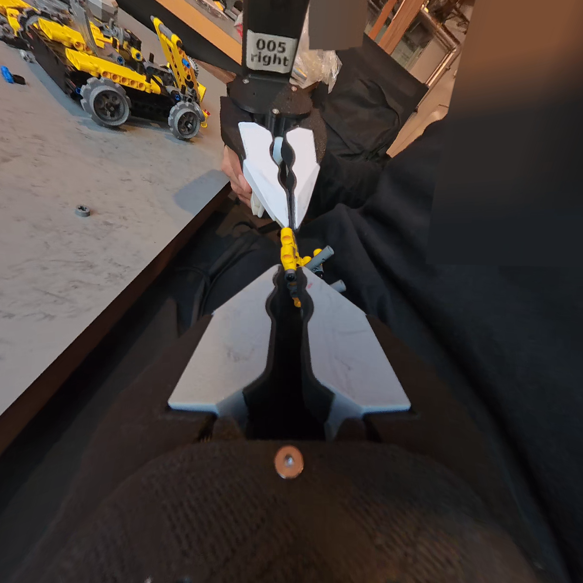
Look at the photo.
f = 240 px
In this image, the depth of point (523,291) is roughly 0.129 meters.
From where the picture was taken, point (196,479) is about 0.047 meters away.
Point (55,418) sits 0.153 meters from the camera.
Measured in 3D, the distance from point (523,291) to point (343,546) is 0.150 meters.
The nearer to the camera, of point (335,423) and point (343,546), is point (343,546).
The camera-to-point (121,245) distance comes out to 0.166 meters.
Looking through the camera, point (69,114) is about 0.221 meters away.
